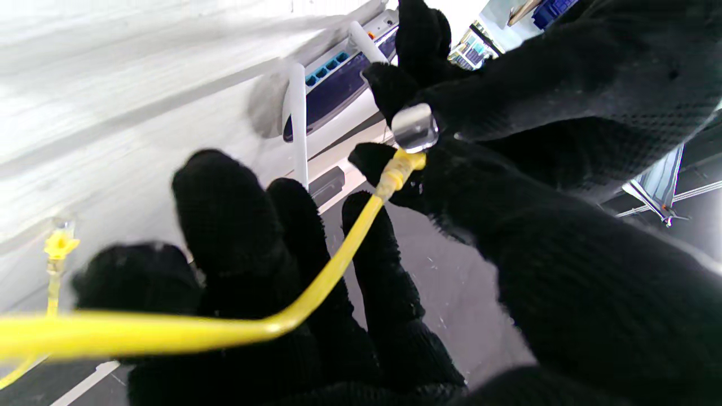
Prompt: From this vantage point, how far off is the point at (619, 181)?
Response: 120 mm

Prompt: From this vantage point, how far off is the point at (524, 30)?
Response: 1532 mm

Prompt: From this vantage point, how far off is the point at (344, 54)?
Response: 313 mm

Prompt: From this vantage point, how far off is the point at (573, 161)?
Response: 119 mm

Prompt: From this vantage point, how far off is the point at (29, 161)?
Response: 160 mm

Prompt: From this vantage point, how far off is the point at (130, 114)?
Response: 187 mm

